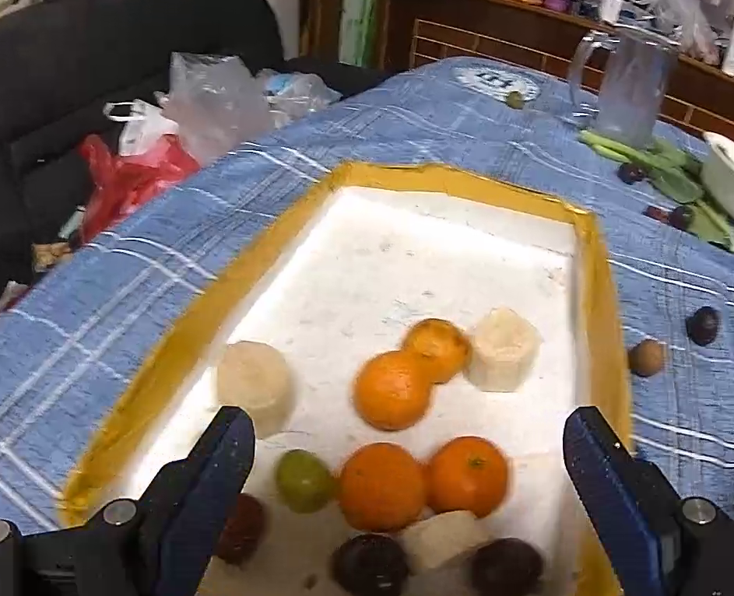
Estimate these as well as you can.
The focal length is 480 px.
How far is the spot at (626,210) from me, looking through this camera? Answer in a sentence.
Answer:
The z-distance from the camera to the spot at (626,210) is 36.5 centimeters.
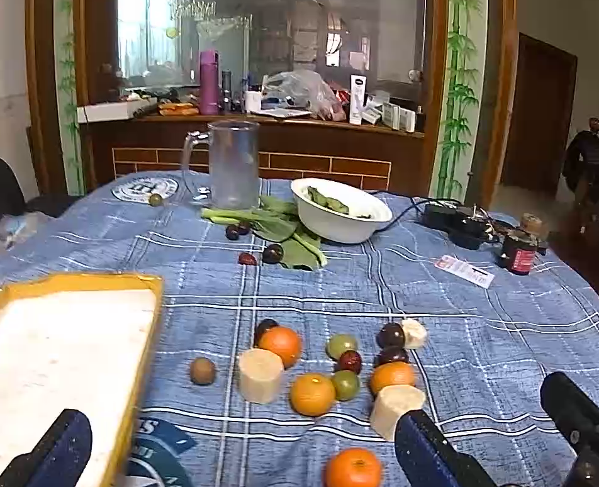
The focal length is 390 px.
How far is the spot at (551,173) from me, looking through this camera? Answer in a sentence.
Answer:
The z-distance from the camera to the spot at (551,173) is 411.3 centimeters.
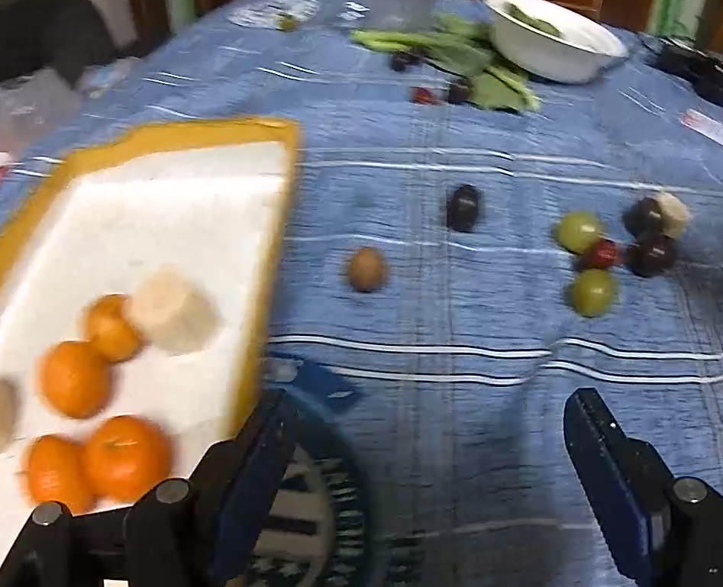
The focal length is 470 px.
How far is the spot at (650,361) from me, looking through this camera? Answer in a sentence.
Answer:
The z-distance from the camera to the spot at (650,361) is 19.6 centimeters.
